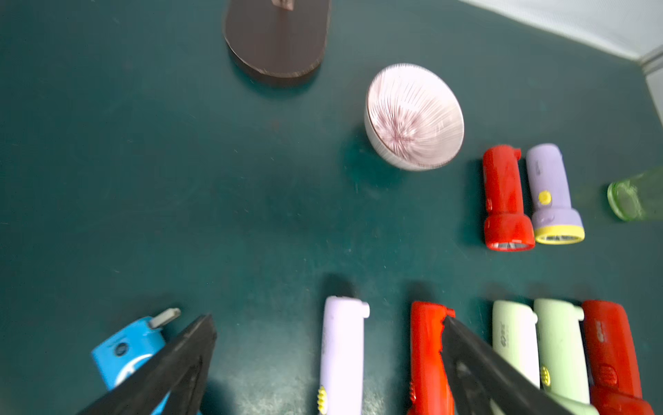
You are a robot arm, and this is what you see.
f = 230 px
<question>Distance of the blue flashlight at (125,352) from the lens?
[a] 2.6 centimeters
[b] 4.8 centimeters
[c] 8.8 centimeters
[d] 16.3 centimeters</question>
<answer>[d] 16.3 centimeters</answer>
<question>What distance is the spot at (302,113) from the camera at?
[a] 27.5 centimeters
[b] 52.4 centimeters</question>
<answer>[a] 27.5 centimeters</answer>
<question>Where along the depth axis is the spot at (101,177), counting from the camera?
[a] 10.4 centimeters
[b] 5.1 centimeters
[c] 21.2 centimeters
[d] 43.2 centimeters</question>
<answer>[c] 21.2 centimeters</answer>
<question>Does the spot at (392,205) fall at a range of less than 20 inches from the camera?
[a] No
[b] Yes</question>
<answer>[b] Yes</answer>
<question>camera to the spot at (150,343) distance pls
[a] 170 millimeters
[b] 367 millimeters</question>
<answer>[a] 170 millimeters</answer>
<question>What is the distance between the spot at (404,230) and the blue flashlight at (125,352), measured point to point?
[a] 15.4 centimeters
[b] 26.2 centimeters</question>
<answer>[b] 26.2 centimeters</answer>
